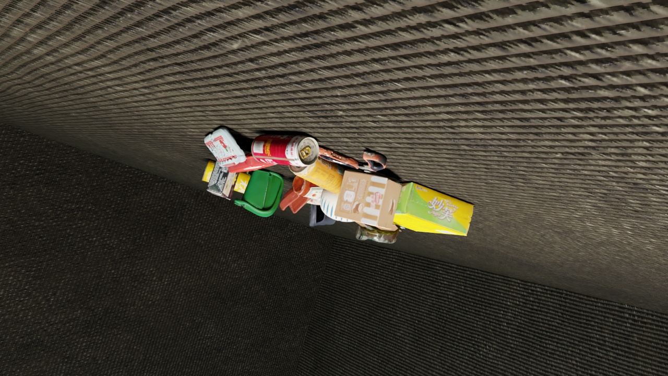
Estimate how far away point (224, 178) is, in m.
1.221
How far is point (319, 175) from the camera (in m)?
0.917
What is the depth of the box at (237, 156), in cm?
103.7
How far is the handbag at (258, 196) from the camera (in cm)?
135.7
